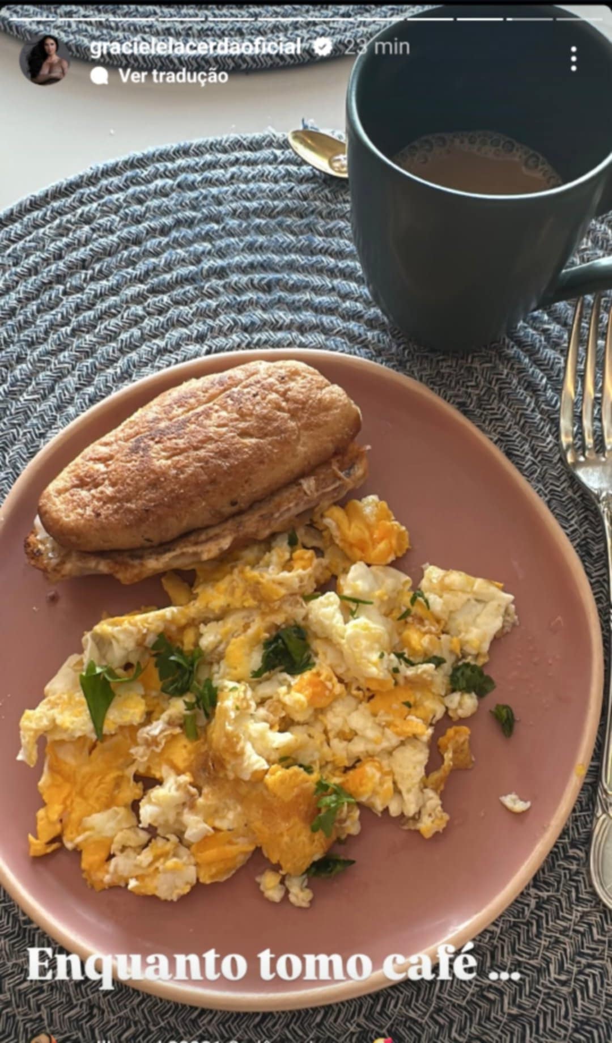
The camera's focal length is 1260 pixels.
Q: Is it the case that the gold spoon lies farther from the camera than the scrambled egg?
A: yep
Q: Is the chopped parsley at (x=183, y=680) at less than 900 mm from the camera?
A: yep
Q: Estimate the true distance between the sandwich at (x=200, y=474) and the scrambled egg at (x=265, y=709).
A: roughly 85 mm
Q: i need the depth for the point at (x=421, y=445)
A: roughly 474 mm
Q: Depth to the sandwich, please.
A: roughly 436 mm
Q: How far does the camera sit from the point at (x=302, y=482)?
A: roughly 450 mm
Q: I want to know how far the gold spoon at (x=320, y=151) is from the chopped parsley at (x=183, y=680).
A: roughly 236 mm
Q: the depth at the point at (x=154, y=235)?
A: roughly 522 mm
